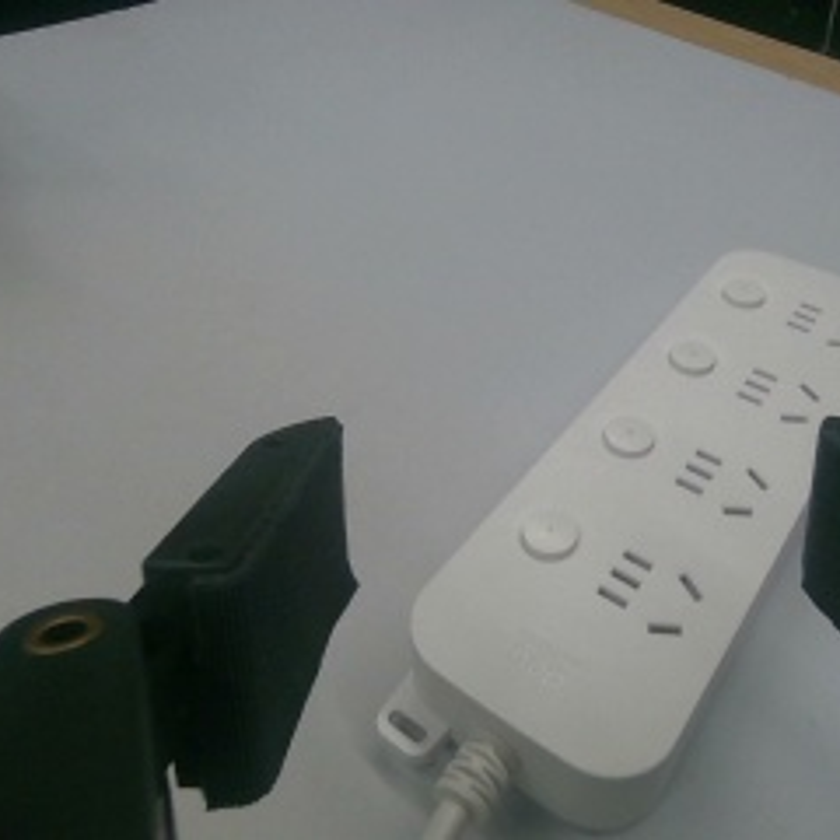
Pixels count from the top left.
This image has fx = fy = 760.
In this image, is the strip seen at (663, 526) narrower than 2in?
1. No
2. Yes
1. No
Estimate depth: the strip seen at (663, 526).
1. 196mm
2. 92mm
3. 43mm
1. 196mm
